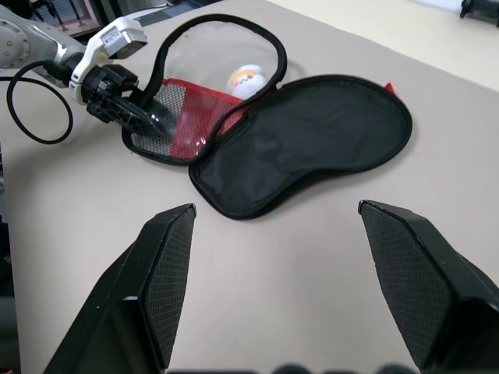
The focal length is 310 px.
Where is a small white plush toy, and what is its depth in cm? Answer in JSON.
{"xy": [248, 79], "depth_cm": 41.6}
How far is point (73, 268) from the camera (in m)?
0.280
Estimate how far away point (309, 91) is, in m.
0.407
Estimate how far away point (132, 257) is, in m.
0.068
